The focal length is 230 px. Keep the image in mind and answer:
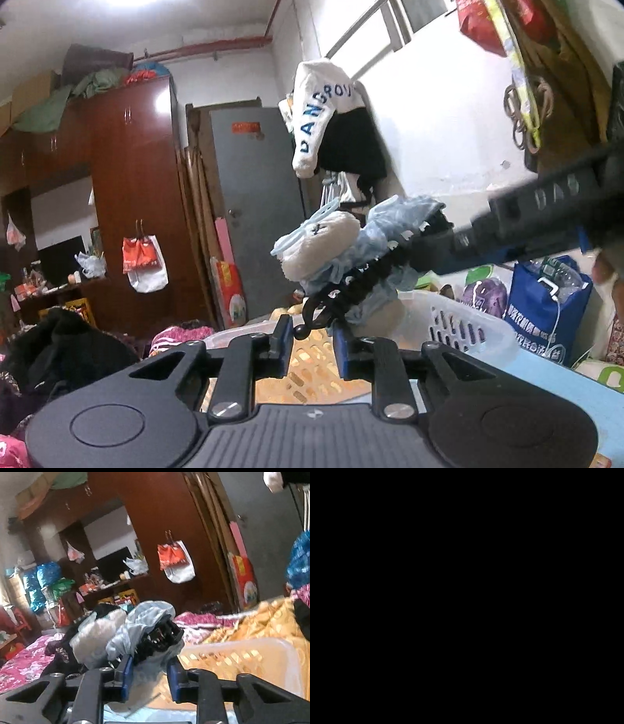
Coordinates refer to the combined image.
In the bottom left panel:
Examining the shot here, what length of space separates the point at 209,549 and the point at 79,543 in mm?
1946

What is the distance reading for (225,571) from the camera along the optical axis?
2377 mm

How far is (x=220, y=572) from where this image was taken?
2.281 metres

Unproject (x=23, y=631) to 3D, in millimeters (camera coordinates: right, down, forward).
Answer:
(-1913, 477, 2876)

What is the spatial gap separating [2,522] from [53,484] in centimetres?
128.0

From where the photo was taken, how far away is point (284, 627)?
86.9cm

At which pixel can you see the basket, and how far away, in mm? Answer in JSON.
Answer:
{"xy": [243, 655], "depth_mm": 291}

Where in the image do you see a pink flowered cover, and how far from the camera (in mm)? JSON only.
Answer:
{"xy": [10, 671], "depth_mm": 1417}

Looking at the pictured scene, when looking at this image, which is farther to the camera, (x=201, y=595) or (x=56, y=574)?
(x=56, y=574)

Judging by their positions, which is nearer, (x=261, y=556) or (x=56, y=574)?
(x=261, y=556)

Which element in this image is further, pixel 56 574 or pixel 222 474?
pixel 56 574

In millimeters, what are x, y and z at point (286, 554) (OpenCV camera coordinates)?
(1464, -498, 2175)

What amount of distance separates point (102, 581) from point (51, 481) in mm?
1668

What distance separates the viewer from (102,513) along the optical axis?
9.426ft

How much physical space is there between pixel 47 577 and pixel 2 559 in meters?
1.057

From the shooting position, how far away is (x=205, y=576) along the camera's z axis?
234.1 centimetres

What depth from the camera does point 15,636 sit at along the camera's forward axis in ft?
8.073

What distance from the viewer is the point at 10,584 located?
10.002 feet

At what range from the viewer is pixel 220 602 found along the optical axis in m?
2.369
